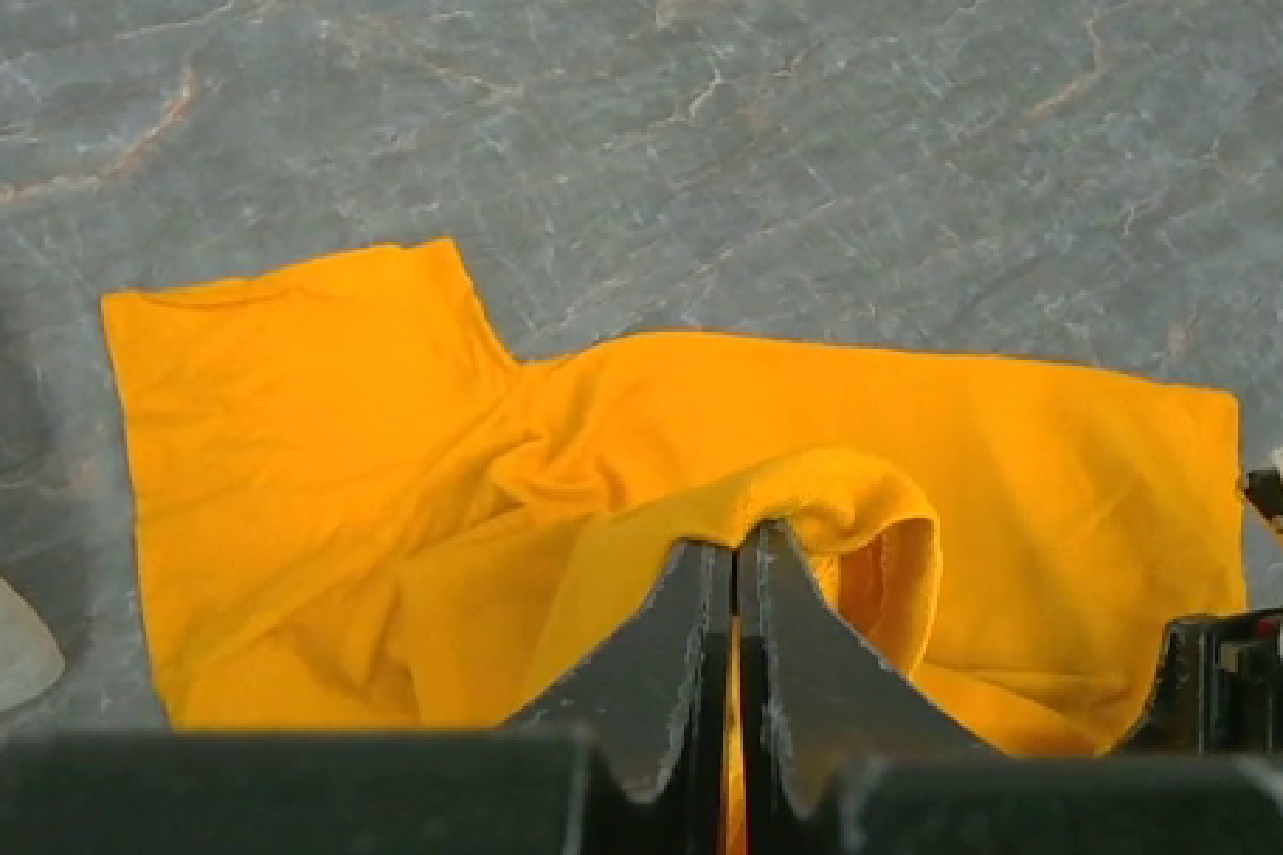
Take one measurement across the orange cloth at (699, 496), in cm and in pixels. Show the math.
Actual size ≈ 55.2 cm
Endpoints: (133, 479), (1239, 513)
Size in the image = √((1239 - 133)² + (513 - 479)²) = 1107 px
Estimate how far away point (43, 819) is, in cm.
3.2
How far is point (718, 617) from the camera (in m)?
0.105
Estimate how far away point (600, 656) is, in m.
0.094
